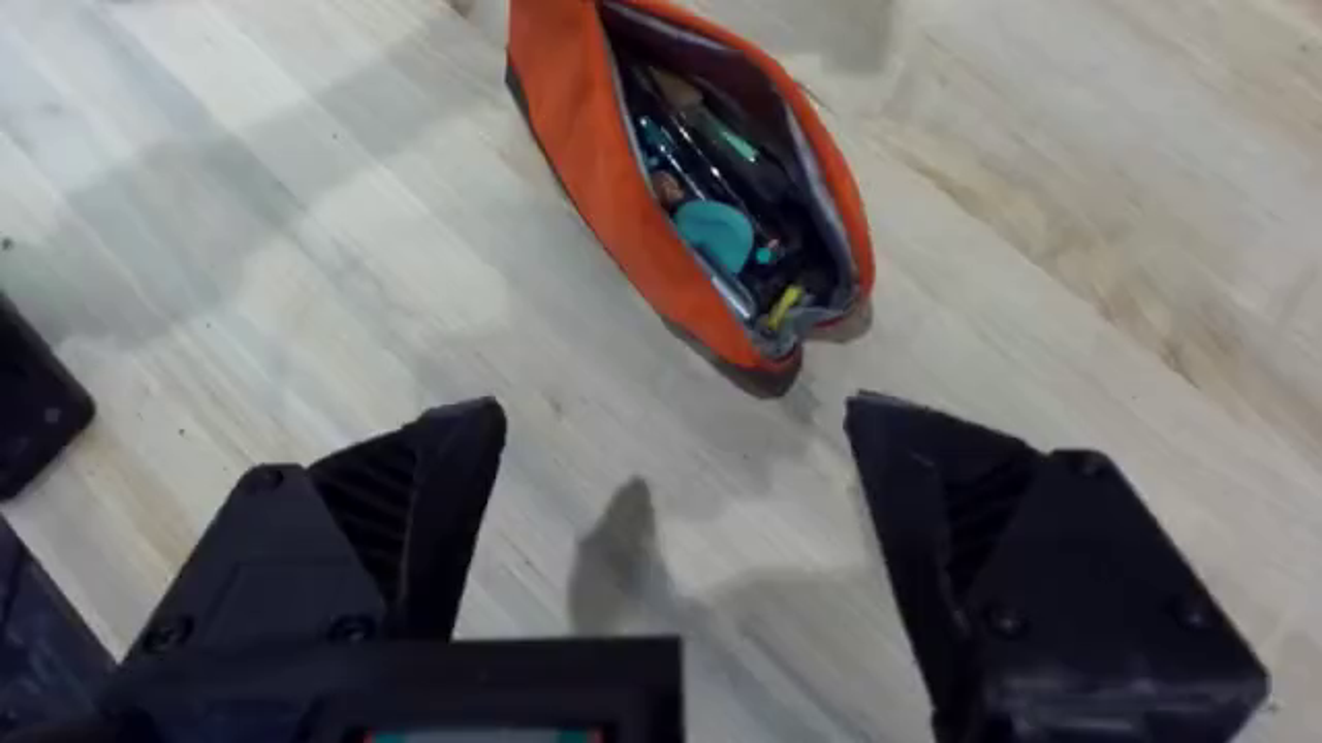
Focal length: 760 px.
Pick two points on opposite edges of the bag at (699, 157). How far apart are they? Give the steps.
Physical size ~ 10.5 cm
Endpoints: (596, 234), (797, 86)
Size in the image = sqrt((797 - 596)**2 + (234 - 86)**2) = 250 px
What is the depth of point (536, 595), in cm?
35.9
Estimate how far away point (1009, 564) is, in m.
0.110
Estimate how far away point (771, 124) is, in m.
0.326
